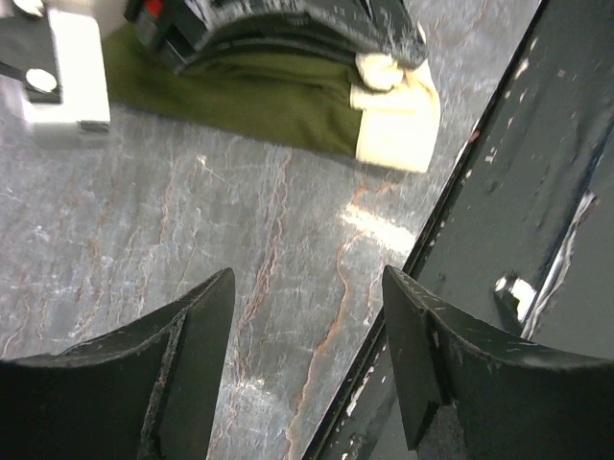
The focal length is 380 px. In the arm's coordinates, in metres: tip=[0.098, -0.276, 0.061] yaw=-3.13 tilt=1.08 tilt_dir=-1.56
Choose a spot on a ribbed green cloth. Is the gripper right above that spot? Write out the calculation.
Ribbed green cloth: at (282, 98)
Spot straight below the gripper: (310, 286)
Error right in the picture ~ -0.014 m
Error up in the picture ~ 0.097 m
Picture right, in the arm's axes = (cos(yaw), sin(yaw)) = (cos(-3.13), sin(-3.13)) = (-1.000, -0.012)
Picture up, in the arm's axes = (-sin(yaw), cos(yaw)) = (0.012, -1.000)
Move = error right * picture right + error up * picture up = -0.014 * (-1.000, -0.012) + 0.097 * (0.012, -1.000) = (0.015, -0.097) m
Goal = tip + move = (0.098, -0.276) + (0.015, -0.097) = (0.113, -0.373) m
Distance to move = sqrt(0.015**2 + (-0.097)**2) = 0.098 m
Lined up (within 0.02 m)? 0.098 >= 0.02, so no
